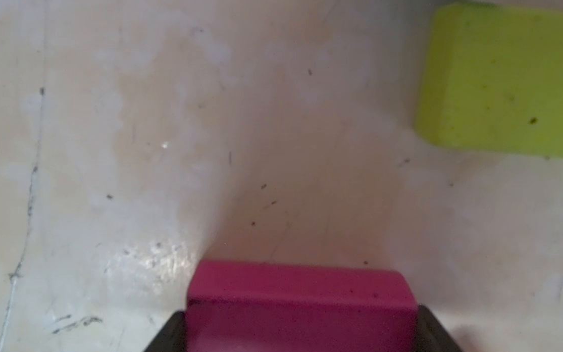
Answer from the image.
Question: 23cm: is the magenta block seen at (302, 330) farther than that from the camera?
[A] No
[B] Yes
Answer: [A] No

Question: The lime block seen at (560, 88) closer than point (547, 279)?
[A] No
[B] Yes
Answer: [B] Yes

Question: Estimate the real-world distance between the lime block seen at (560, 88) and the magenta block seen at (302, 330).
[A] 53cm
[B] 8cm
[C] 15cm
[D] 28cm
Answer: [B] 8cm

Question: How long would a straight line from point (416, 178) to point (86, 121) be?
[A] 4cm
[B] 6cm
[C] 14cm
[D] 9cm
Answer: [D] 9cm

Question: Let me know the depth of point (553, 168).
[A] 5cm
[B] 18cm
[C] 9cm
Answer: [C] 9cm

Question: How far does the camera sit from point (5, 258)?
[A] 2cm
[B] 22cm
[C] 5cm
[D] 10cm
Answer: [D] 10cm

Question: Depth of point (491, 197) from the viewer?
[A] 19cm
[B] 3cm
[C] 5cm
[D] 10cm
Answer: [D] 10cm

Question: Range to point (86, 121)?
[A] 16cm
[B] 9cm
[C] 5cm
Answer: [B] 9cm

